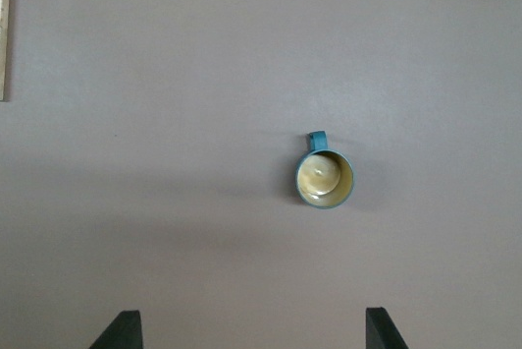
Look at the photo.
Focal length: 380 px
Question: Across and up/down, how far is the handle located at column 316, row 137 from where the TCP is pointing in m?
Answer: right 0.069 m; up 0.069 m

Question: Give the along-axis distance from the fingertip plane to the handle located at column 316, row 137. Give it in m.
Answer: approx. 0.427 m

